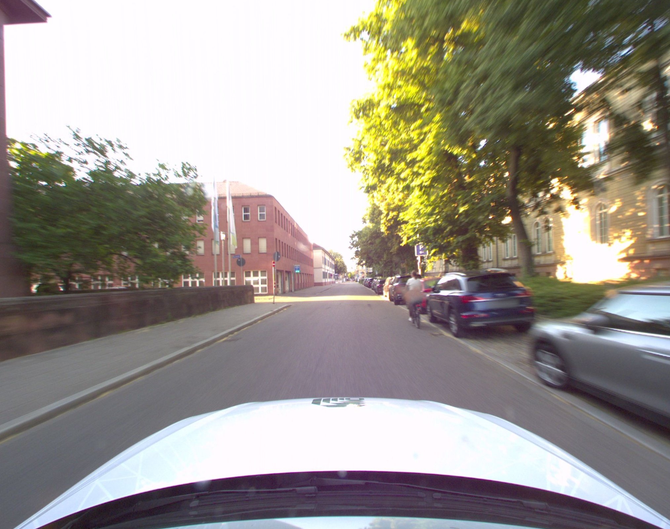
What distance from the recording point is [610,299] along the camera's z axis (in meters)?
3.54

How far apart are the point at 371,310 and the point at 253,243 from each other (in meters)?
18.0

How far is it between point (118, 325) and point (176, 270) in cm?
292

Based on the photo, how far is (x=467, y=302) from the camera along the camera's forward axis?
770 cm

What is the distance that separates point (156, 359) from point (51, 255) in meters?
6.09

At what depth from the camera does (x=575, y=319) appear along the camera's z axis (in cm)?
377

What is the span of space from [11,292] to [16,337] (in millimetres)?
4009

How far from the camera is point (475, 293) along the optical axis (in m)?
7.57

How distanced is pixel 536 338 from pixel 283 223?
105ft

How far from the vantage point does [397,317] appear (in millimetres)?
12707

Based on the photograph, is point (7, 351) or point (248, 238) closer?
point (7, 351)

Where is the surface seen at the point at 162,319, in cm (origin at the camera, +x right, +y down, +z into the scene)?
(-586, 184, 1082)

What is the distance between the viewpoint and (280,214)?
33.7m

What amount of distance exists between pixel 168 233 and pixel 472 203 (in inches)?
540

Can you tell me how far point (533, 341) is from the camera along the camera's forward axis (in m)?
4.59

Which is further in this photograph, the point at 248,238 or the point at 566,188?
the point at 248,238

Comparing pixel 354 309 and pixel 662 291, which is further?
pixel 354 309

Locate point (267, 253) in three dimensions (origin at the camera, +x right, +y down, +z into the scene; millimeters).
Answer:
(-6351, -954, 30063)

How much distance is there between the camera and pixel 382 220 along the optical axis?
2950 centimetres

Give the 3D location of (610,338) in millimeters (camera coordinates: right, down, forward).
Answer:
(2883, 770, 3342)

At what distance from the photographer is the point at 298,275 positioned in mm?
45017

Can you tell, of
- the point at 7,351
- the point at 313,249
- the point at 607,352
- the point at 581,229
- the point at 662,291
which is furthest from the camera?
the point at 313,249

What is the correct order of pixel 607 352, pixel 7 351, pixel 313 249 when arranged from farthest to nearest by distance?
pixel 313 249, pixel 7 351, pixel 607 352
